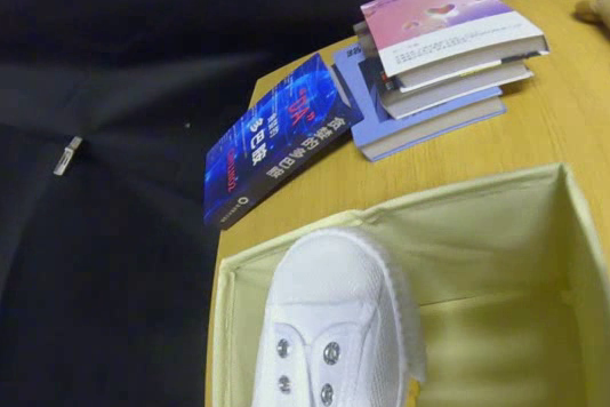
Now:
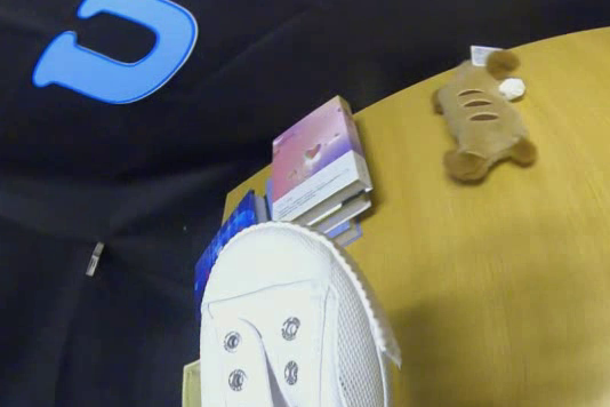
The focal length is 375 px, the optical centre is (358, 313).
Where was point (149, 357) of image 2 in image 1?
[121, 284]
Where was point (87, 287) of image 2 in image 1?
[52, 192]
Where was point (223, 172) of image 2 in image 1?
[255, 59]
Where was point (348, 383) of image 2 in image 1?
moved
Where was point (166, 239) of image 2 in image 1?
[162, 139]
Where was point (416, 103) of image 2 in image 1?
[545, 7]
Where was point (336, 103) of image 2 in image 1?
out of view
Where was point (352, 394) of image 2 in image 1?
moved
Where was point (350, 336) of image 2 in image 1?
moved
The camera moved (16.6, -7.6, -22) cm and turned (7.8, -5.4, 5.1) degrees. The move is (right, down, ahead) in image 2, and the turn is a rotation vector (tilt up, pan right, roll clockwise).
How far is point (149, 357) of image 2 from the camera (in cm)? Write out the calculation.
In image 1: (121, 284)
Lens distortion: too large to triangulate
Depth by eye ≈ 101.4 cm
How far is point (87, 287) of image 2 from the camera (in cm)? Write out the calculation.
In image 1: (52, 192)
Lens distortion: too large to triangulate
Depth by eye ≈ 92.9 cm
